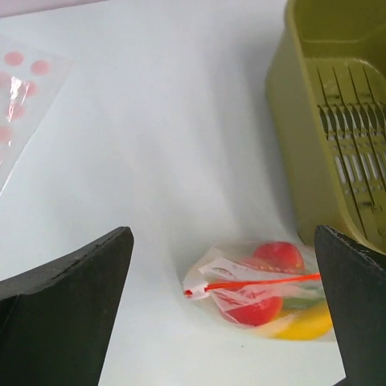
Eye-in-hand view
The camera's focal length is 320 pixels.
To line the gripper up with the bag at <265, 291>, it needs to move 4.5 cm right.
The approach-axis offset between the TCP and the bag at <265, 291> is 4.7 cm.
